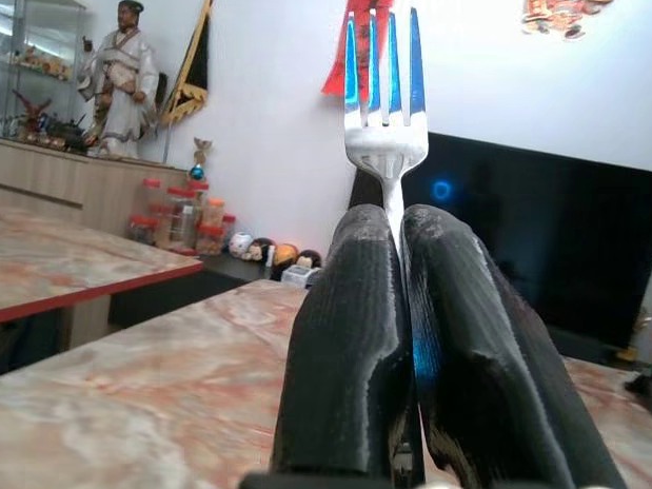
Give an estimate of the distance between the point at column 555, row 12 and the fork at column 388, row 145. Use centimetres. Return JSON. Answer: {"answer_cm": 181}
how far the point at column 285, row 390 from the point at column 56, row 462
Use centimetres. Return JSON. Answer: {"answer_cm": 34}
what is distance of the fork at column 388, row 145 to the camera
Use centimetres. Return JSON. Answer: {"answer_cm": 12}
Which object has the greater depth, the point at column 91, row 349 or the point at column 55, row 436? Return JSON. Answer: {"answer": "point at column 91, row 349"}
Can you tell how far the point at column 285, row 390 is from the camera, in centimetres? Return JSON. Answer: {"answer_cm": 6}
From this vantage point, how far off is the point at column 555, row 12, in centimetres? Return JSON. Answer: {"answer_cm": 151}
